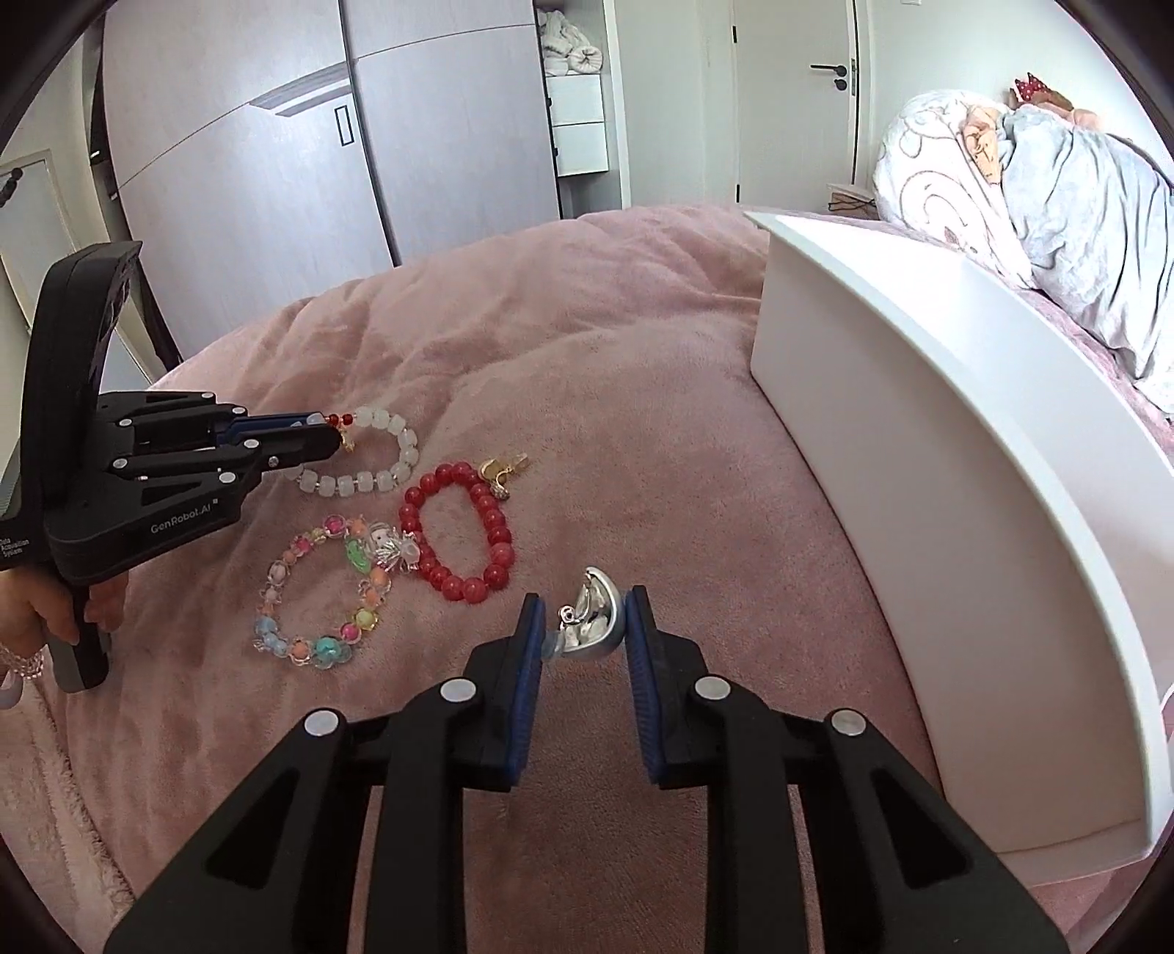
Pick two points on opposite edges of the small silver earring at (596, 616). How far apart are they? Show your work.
Actual size ≈ 2.2 cm
Edges: (569, 658), (616, 586)
Apparent size = √((616 − 569)² + (658 − 586)²) = 86 px
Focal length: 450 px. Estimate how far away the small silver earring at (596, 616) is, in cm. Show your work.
Distance = focal length × actual size ÷ apparent size = 450 × 2.2 ÷ 86 = 11.5 cm
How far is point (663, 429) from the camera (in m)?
0.217
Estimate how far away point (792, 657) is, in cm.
14.0
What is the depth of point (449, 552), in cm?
18.8
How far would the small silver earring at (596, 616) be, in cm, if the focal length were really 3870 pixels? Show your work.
Distance = focal length × actual size ÷ apparent size = 3870 × 2.2 ÷ 86 = 99.0 cm
